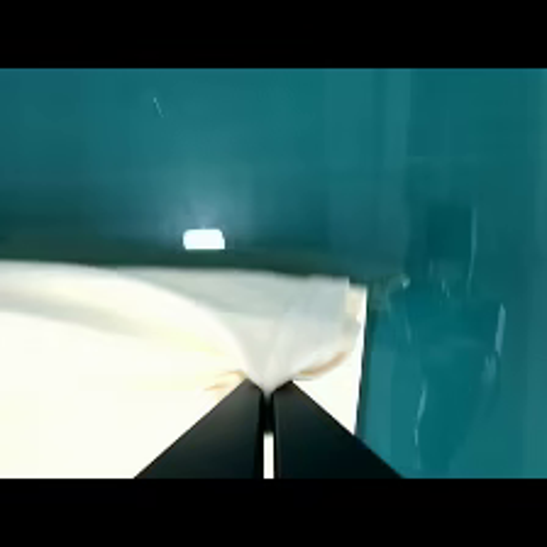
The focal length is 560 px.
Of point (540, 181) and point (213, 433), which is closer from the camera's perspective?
point (213, 433)

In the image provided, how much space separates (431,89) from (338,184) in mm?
60

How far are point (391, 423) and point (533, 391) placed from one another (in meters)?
0.067

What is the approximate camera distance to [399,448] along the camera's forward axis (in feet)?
0.940

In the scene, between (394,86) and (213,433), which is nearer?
(213,433)

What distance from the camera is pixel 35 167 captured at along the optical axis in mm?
318

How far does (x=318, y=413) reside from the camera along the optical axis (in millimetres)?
132

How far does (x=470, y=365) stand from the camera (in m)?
0.272

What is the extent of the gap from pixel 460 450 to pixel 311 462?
20.1 cm

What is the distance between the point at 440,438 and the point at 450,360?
0.040 m

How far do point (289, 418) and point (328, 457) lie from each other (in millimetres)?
22

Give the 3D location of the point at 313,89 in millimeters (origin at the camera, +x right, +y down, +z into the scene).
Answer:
(38, -107, 278)

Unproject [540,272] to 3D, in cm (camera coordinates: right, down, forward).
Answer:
(14.0, -1.5, 26.0)

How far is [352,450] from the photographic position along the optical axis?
0.112 m

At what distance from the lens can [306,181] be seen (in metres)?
0.285

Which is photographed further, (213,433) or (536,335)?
(536,335)

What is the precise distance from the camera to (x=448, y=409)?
278 millimetres

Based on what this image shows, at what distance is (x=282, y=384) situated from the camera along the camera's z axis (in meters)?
0.153

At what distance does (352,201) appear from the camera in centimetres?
28.0

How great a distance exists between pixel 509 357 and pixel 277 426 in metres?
0.182

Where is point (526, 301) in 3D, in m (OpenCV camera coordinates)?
(0.135, -0.001, 0.263)
